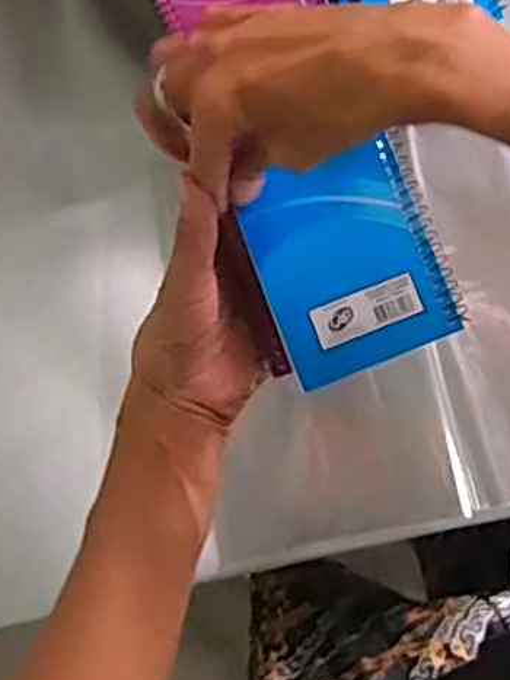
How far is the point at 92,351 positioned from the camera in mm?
559

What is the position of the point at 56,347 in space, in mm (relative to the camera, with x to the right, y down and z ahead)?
(-130, 2, 557)

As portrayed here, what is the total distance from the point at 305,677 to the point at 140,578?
0.806 feet

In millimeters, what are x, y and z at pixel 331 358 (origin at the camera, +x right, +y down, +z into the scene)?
(36, 7, 391)

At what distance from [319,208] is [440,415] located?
0.714 feet

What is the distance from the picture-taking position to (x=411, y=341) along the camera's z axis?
0.389 meters

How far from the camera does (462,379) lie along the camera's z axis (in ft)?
1.798

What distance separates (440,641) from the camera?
449 mm

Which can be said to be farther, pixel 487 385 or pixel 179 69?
pixel 487 385

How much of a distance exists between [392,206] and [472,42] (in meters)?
0.111

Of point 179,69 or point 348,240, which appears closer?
point 179,69

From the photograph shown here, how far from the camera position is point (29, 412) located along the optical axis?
556mm

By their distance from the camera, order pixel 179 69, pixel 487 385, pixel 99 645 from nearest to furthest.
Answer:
1. pixel 179 69
2. pixel 99 645
3. pixel 487 385

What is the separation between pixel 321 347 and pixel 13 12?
14.20 inches

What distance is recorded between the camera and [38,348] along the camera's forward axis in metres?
0.555

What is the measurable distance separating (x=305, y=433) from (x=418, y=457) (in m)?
0.072

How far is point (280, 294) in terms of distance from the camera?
384 millimetres

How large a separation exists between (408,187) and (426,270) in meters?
0.040

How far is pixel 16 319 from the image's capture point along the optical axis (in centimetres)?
55.2

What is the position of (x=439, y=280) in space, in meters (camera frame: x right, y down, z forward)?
(0.086, -0.029, 0.383)

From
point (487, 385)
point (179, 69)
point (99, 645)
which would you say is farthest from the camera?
point (487, 385)

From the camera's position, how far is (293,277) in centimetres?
38.3

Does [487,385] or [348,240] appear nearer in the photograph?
[348,240]
